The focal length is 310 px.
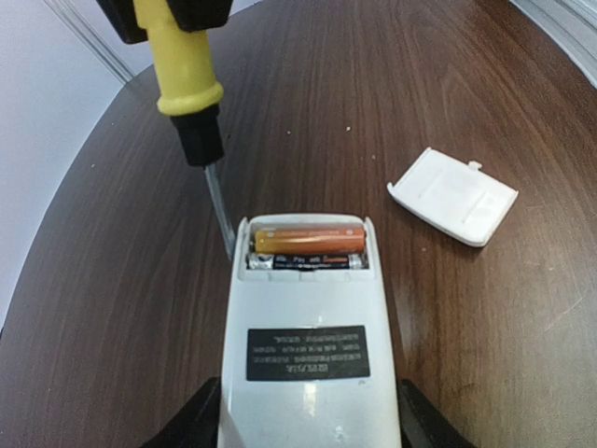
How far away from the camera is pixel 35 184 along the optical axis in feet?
1.406

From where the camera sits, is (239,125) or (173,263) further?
(239,125)

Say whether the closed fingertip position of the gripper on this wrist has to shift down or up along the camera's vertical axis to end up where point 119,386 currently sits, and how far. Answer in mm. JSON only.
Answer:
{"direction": "down", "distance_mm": 41}

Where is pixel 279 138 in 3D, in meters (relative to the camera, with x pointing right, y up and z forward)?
(-0.018, 0.061, 0.198)

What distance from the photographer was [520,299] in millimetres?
93

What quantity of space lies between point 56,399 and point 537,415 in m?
0.311

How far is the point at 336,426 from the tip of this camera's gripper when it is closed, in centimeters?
1.9

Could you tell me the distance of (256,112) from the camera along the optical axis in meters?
0.230

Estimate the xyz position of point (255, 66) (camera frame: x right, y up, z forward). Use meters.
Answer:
(-0.051, 0.166, 0.282)

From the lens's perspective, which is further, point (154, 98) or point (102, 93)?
point (102, 93)

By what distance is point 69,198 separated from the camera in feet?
1.244

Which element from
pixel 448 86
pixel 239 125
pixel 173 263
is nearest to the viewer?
pixel 448 86

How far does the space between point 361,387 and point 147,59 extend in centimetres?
78.7

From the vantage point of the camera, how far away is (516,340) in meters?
0.087

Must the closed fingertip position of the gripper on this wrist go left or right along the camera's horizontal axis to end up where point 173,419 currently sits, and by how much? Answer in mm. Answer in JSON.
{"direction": "left", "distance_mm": 35}

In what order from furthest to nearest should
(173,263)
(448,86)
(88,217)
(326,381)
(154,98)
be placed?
1. (154,98)
2. (88,217)
3. (173,263)
4. (448,86)
5. (326,381)

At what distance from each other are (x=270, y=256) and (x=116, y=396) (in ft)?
0.470

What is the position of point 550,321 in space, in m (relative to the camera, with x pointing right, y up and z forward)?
(0.086, -0.031, 0.084)

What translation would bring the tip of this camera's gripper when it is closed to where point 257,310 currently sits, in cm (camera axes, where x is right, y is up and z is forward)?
(-1.7, 2.8, 0.5)

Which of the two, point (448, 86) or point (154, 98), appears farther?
point (154, 98)

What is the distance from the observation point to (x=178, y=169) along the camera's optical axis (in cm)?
24.1

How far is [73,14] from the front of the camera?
462 mm

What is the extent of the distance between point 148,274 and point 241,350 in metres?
0.132

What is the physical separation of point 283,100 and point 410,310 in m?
0.179

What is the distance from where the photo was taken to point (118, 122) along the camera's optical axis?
0.433 metres

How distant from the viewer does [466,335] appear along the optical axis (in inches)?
3.81

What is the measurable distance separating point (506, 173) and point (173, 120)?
131 millimetres
